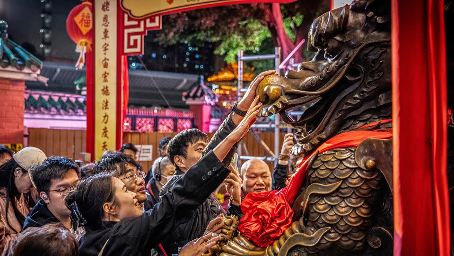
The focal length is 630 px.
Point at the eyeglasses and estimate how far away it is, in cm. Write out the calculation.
Position in the image: (66, 189)
Edges: (48, 191), (78, 185)
Apparent span = √((78 - 48)² + (191 - 185)²) = 31 px
Physical span ≈ 16.1 cm
Depth = focal length × physical span / apparent span = 630 × 16.1 / 31 = 327.2 cm
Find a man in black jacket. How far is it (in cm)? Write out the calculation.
Position in the image: (189, 157)
Edges: (169, 252), (264, 72)
Apparent span = √((264 - 169)² + (252 - 72)²) = 204 px
Physical span ≈ 105.4 cm
Depth = focal length × physical span / apparent span = 630 × 105.4 / 204 = 325.5 cm
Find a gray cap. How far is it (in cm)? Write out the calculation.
Position in the image: (29, 157)
Edges: (14, 159), (45, 155)
Apparent span = √((45 - 14)² + (159 - 155)²) = 31 px
Physical span ≈ 19.2 cm
Depth = focal length × physical span / apparent span = 630 × 19.2 / 31 = 390.2 cm
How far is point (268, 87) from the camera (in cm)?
260.9
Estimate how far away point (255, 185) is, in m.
3.759
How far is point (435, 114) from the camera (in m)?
2.282
